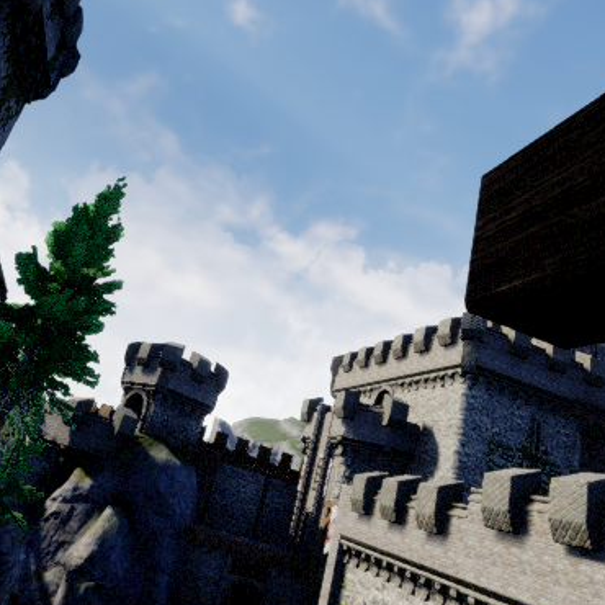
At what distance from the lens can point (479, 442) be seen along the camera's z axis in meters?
34.5

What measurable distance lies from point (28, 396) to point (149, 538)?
19565 millimetres

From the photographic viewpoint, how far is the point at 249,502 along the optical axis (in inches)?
1679

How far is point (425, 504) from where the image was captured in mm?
22982

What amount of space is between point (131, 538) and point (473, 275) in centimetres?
3473

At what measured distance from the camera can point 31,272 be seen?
17.6 m

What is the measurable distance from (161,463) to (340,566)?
1349 centimetres

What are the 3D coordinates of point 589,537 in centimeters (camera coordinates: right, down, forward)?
(791, 657, 1622)

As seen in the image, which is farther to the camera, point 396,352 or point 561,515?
point 396,352

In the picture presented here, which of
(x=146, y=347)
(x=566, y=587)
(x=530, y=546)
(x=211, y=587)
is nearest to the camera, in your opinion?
(x=566, y=587)

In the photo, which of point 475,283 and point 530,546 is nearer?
point 475,283

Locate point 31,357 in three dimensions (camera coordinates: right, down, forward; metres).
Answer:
(-9.88, 2.00, 17.98)

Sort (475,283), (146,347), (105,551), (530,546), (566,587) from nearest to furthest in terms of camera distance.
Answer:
(475,283), (566,587), (530,546), (105,551), (146,347)

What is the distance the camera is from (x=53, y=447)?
35.6 m

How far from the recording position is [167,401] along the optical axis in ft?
128

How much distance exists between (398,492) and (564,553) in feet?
29.2

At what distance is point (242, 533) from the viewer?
137 ft

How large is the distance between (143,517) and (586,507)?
25.5 m

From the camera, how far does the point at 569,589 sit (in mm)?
16636

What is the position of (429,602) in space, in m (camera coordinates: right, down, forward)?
(4.90, 12.03, 22.39)

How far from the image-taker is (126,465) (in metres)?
34.2

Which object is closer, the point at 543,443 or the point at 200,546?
the point at 200,546

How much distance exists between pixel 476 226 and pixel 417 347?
132 ft
